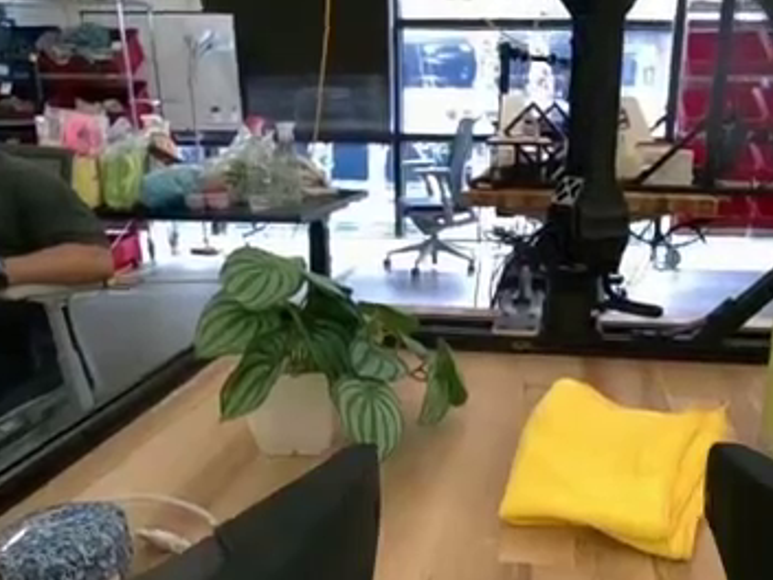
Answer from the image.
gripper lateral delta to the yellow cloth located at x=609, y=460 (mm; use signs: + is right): 68
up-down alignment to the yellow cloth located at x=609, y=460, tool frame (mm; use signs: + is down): 164
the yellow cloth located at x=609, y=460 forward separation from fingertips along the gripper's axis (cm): 31.5
